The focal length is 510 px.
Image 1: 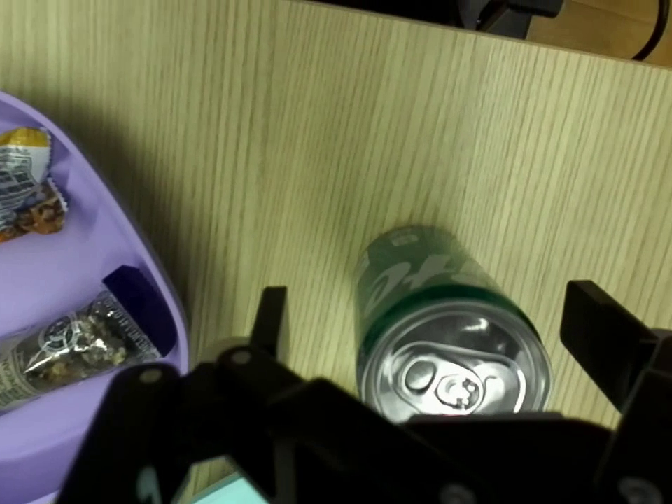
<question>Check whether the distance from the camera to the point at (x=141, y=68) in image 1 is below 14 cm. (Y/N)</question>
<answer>N.</answer>
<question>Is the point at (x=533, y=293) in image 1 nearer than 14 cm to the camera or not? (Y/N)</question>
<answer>N.</answer>
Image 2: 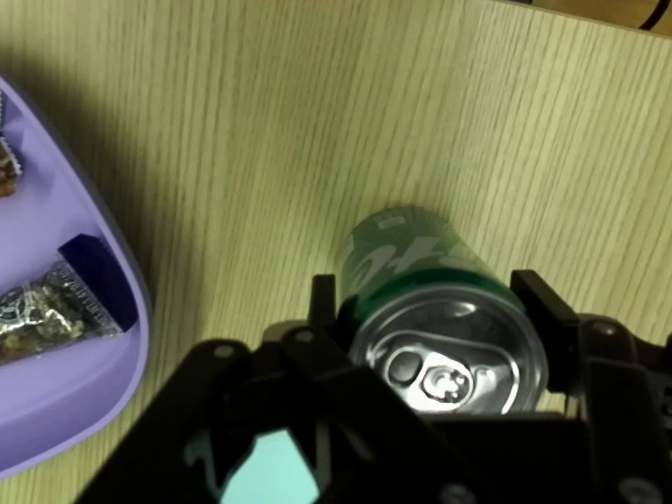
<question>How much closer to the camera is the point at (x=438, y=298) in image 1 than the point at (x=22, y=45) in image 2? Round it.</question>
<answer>6 cm.</answer>
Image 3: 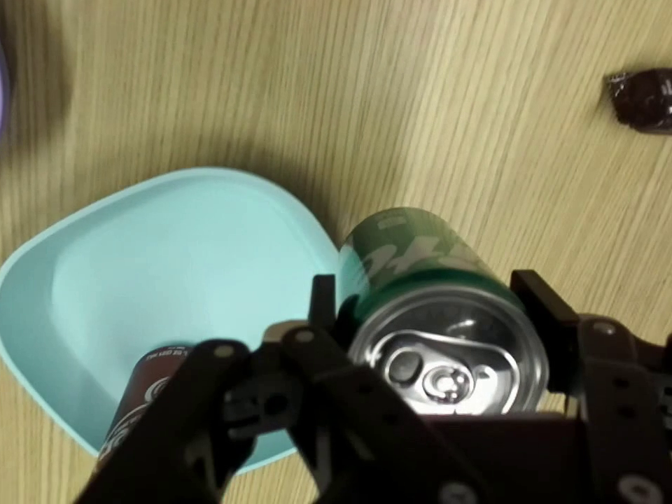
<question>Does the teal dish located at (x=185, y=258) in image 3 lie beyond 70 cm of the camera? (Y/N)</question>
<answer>N.</answer>
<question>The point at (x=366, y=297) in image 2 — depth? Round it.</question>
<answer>14 cm.</answer>
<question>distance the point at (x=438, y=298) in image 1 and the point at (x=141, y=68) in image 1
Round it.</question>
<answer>17 cm.</answer>
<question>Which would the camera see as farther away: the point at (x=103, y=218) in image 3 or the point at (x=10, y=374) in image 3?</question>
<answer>The point at (x=10, y=374) in image 3.</answer>
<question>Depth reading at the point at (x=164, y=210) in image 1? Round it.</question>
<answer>24 cm.</answer>
